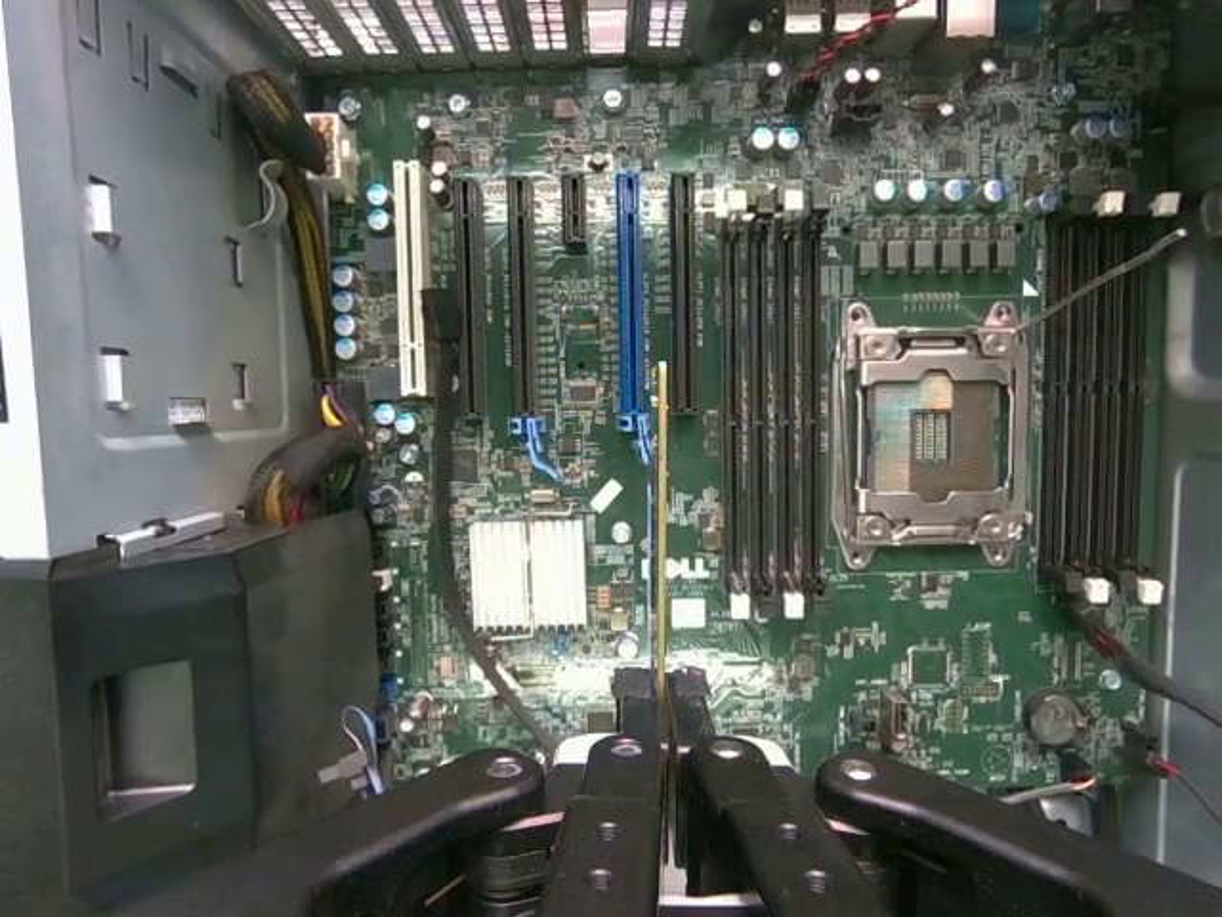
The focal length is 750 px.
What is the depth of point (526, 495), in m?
0.30
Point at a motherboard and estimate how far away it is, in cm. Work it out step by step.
Position in the image: (842, 247)
Edge pixels: (740, 55), (788, 751)
Apparent size = √((788 − 740)² + (751 − 55)²) = 698 px
Actual size ≈ 27.3 cm
Distance from the camera = focal length × actual size ÷ apparent size = 750 × 27.3 ÷ 698 = 29.3 cm
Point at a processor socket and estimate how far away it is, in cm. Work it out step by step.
Position in the image: (927, 400)
Edge pixels: (929, 329), (929, 545)
Apparent size = 545 − 329 = 216 px
Actual size ≈ 8.3 cm
Distance from the camera = focal length × actual size ÷ apparent size = 750 × 8.3 ÷ 216 = 28.8 cm
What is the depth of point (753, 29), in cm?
27.4
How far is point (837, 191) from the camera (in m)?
0.29
